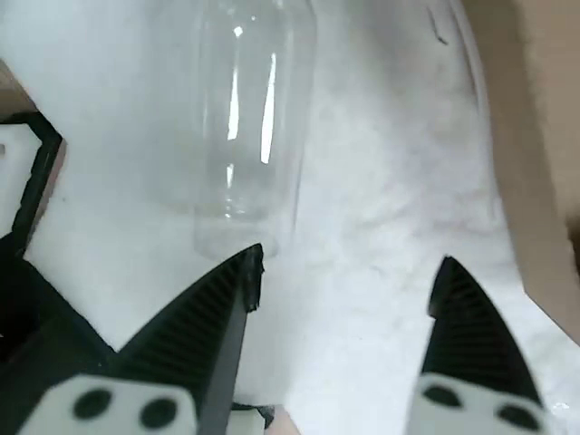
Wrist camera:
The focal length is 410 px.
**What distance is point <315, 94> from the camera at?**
Seen from the camera, point <315, 94> lies at a depth of 0.168 m.

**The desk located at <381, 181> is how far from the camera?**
The desk located at <381, 181> lies at roughly 0.181 m from the camera.

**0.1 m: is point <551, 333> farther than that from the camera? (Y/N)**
Y

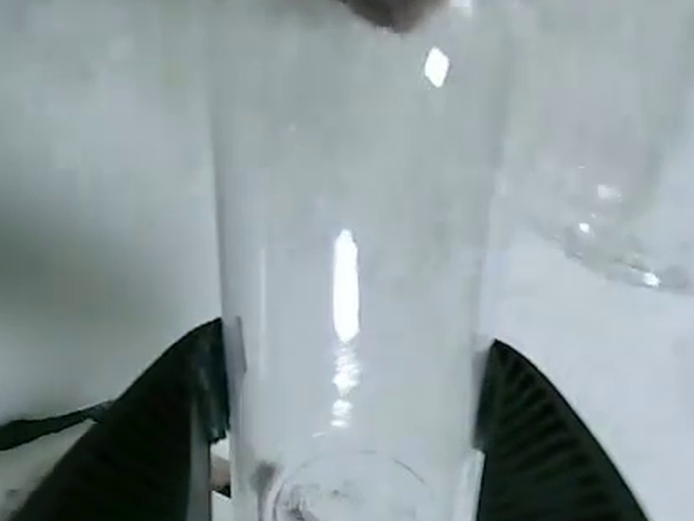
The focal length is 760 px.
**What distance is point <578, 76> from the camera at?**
Seen from the camera, point <578, 76> lies at a depth of 0.192 m.

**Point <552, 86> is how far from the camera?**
Point <552, 86> lies at roughly 0.193 m from the camera.

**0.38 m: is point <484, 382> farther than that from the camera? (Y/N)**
N

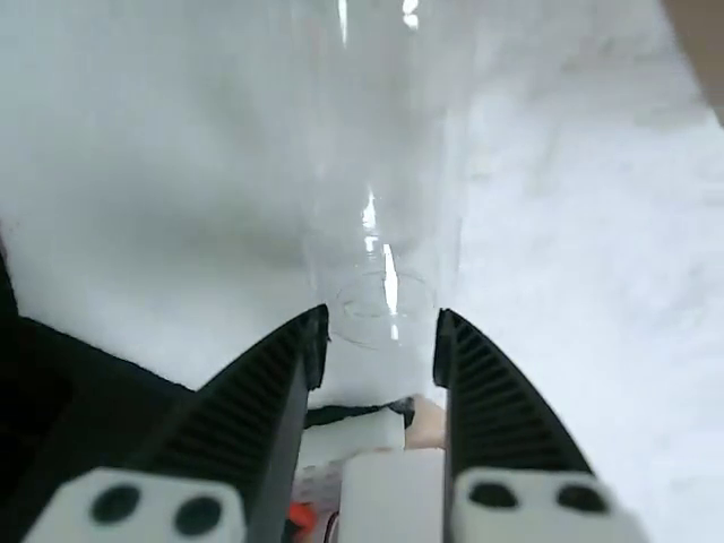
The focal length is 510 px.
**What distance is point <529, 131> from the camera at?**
Seen from the camera, point <529, 131> lies at a depth of 0.142 m.

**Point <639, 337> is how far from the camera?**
Point <639, 337> lies at roughly 0.182 m from the camera.

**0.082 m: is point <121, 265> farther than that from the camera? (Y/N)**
Y

